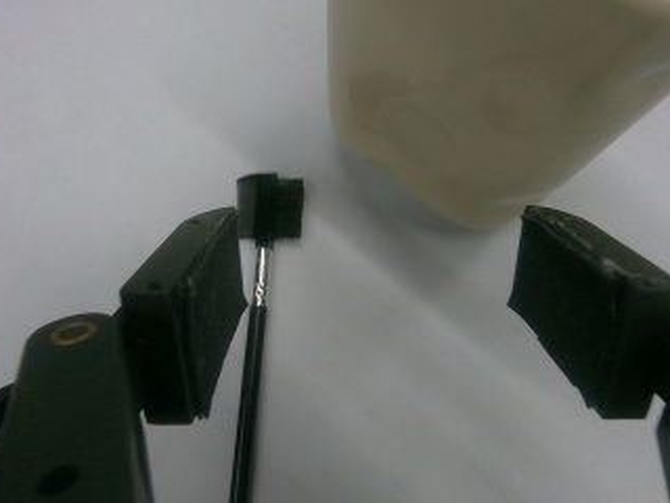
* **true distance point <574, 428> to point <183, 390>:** 5.2 in.
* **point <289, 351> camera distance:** 6.1 in.
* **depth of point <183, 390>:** 2.9 in.
